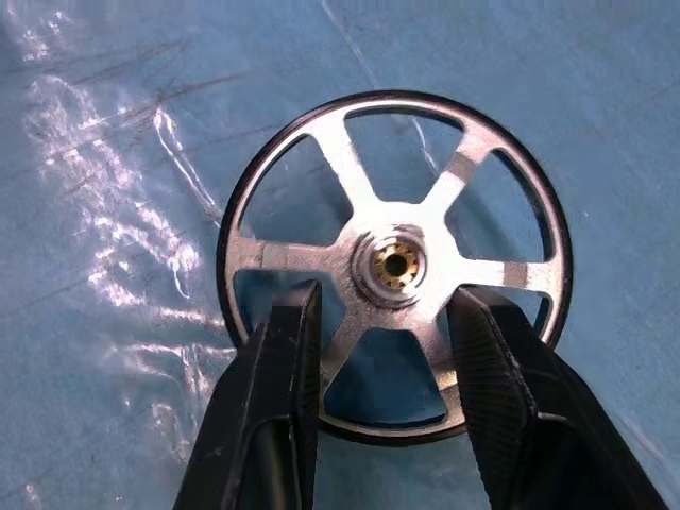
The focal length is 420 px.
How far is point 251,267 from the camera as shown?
3.71 inches

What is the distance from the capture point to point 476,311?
80 millimetres

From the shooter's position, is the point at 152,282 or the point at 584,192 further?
the point at 584,192

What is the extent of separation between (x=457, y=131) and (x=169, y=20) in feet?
0.348

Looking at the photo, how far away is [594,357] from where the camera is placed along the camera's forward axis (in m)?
0.128

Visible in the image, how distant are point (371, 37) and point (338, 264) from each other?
0.099m

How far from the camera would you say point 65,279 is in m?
0.118

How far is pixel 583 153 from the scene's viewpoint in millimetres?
149

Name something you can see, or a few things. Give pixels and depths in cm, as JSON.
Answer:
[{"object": "brass-centred hub", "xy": [396, 266], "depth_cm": 9.2}]

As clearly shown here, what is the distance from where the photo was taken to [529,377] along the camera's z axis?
0.214 ft

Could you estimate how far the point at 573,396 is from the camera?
0.063m

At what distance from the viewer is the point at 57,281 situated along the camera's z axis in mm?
117

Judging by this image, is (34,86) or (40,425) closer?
(40,425)

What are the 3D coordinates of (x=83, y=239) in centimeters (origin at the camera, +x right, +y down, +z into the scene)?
(-7.5, -0.5, 12.1)

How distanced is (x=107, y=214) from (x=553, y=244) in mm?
119

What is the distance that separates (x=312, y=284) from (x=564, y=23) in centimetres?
15.9

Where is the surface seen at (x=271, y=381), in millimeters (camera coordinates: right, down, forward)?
(-10, 20, 65)
